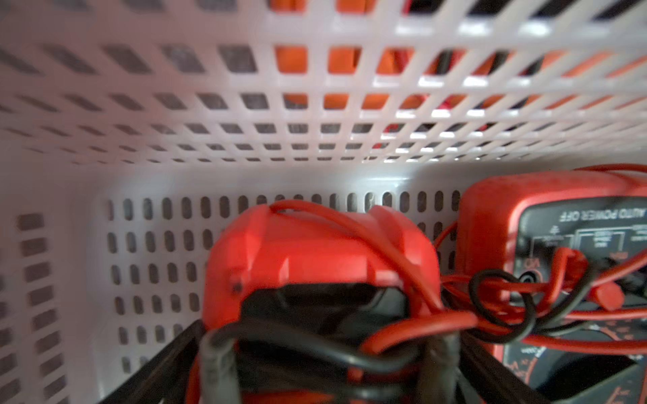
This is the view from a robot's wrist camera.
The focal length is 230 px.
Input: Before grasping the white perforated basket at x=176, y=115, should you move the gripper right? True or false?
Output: False
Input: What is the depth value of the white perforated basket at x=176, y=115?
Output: 6.3 cm
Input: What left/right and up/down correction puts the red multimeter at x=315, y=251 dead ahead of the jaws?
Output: Left by 0.2 cm and up by 4.6 cm
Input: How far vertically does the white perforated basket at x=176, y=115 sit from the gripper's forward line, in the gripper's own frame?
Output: Up by 7.9 cm
